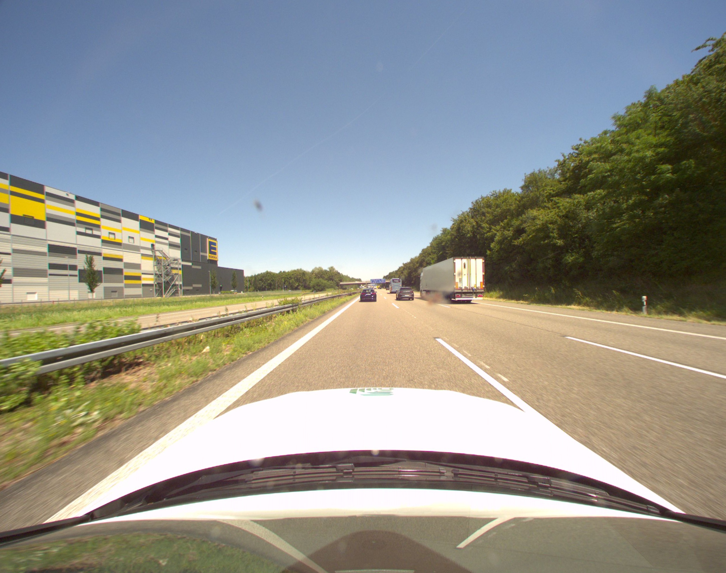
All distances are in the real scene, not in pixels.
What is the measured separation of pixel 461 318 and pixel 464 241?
1464 inches

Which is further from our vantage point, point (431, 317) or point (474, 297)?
point (474, 297)

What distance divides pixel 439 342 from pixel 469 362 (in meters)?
1.92

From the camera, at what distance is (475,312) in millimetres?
15510

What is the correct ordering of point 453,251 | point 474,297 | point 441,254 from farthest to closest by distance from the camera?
point 441,254
point 453,251
point 474,297

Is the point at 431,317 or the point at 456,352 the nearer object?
the point at 456,352

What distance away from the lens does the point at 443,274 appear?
2618 centimetres

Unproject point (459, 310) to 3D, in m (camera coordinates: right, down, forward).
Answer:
(5.76, 1.58, 17.06)

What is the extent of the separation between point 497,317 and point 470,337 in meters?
5.85

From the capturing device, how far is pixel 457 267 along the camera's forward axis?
71.9ft

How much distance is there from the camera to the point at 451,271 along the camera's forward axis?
77.0ft

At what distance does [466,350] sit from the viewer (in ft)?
21.3

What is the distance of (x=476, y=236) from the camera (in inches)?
1786

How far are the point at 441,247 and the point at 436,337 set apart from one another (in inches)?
2360

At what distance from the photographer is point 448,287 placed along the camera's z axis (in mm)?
24845

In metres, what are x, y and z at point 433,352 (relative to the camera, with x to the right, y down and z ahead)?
(1.53, 1.55, 6.33)

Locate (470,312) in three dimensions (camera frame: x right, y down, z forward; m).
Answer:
(5.90, 1.57, 15.61)

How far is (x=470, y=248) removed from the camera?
156 feet

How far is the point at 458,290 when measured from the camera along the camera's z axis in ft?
71.9

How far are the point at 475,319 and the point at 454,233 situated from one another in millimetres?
50612

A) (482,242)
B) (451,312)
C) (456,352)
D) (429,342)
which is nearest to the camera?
(456,352)

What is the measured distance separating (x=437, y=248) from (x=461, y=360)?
6440 cm

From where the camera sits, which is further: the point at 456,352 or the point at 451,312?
the point at 451,312
